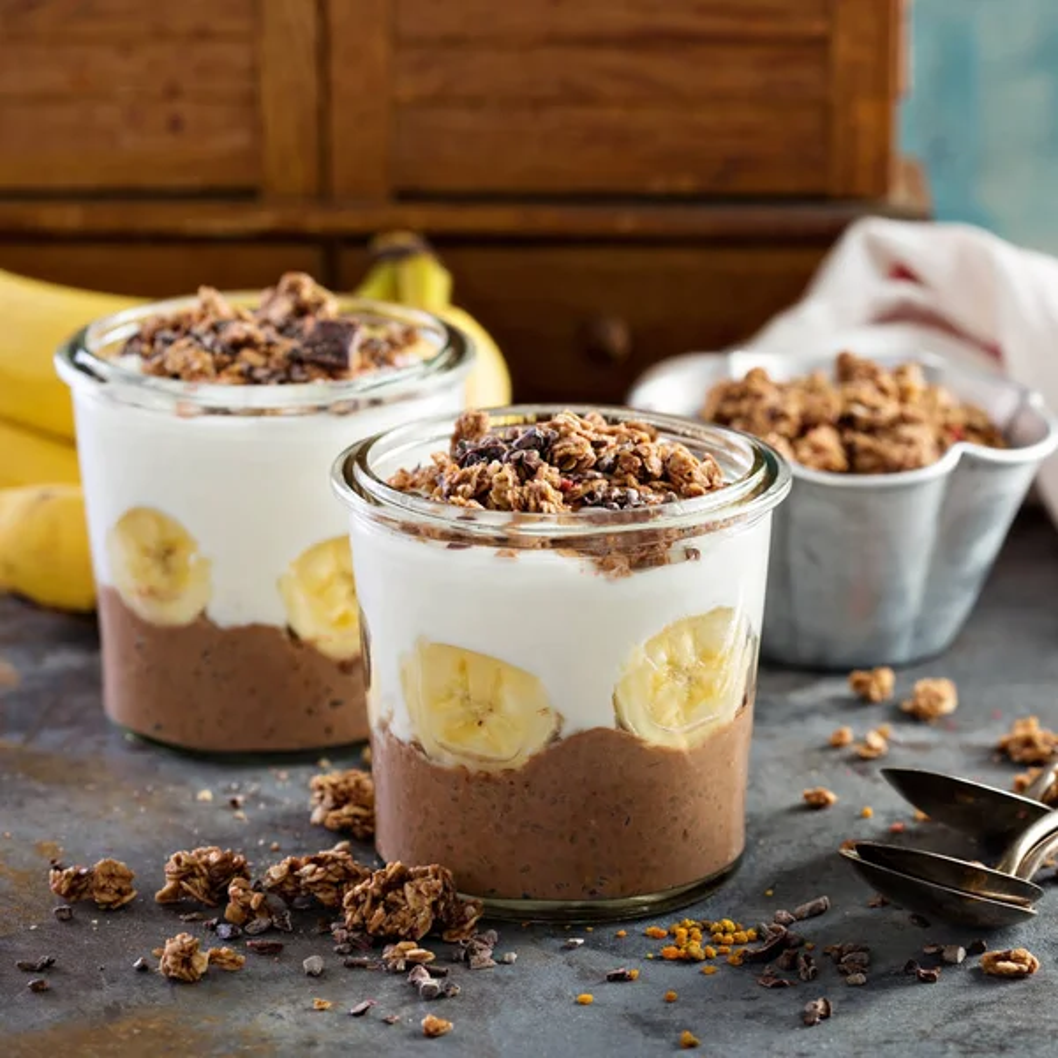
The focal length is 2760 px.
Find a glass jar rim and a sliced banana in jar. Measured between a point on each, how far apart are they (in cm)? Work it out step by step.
Glass jar rim: pixel (582, 521), depth ~ 51.7 cm
Sliced banana in jar: pixel (475, 707), depth ~ 53.1 cm
Offset in the image plane ~ 4.1 cm
Depth offset = 53.1 - 51.7 = 1.4 cm
Total distance = sqrt(offset in the image plane**2 + depth offset**2) = sqrt(4.1**2 + 1.4**2) = 4.3 cm
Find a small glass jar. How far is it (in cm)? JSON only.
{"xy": [563, 678], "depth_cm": 52.4}
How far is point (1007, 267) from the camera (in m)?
0.766
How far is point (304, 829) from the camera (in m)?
0.590
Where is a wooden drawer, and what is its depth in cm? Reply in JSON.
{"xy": [614, 305], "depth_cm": 85.2}
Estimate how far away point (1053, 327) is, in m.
0.750
